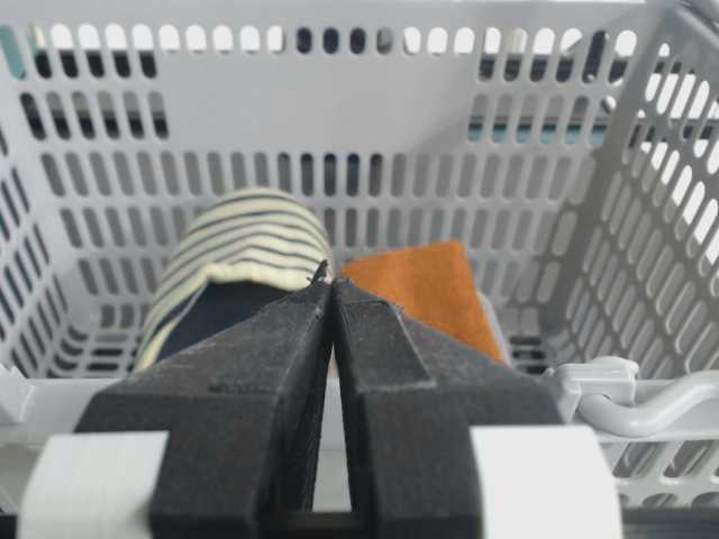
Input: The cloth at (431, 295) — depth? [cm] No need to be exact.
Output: 42 cm, roughly.
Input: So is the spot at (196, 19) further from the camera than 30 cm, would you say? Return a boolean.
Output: True
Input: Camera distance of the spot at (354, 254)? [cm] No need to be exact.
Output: About 55 cm.
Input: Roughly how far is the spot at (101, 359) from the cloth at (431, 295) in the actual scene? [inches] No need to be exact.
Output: I get 10 in.
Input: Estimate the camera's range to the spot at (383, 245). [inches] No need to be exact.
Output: It's about 22 in away.
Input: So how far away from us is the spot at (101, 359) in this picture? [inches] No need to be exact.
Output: It's roughly 21 in from the lens.
